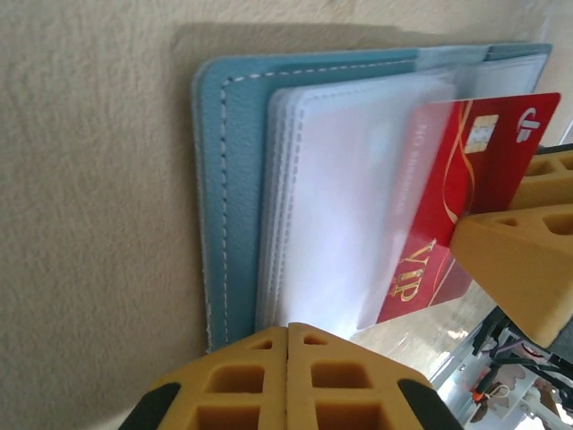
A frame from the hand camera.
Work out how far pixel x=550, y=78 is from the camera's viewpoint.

17.7 centimeters

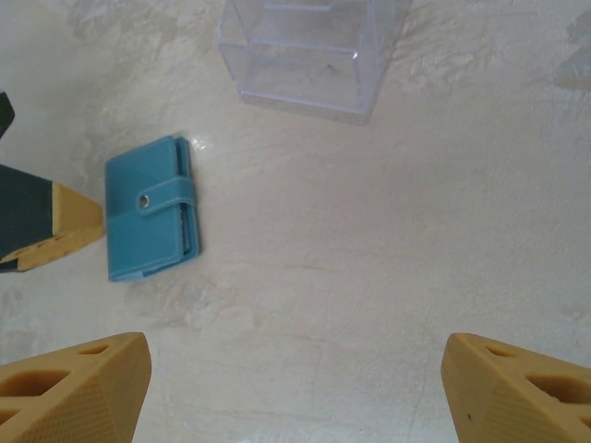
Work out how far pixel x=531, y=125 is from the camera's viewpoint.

20.0 centimeters

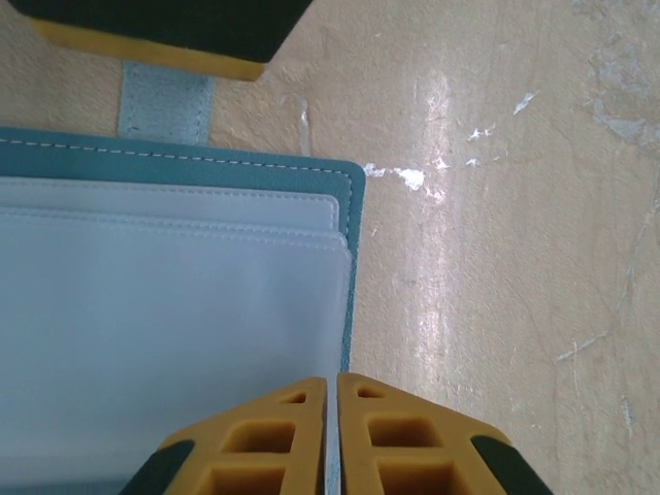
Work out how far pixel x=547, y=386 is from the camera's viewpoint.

12.9 centimeters

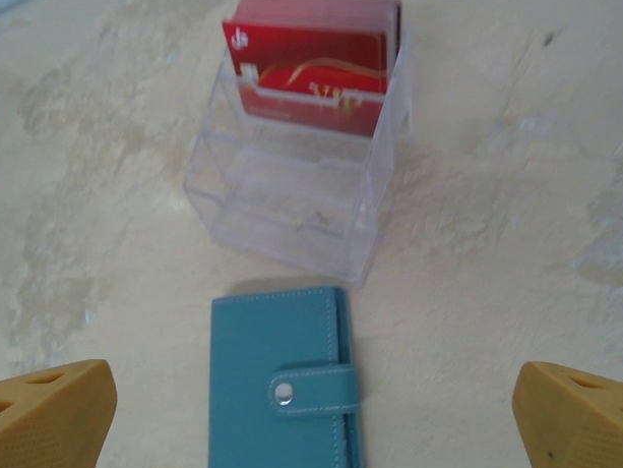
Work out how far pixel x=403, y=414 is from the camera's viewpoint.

19.4 centimeters

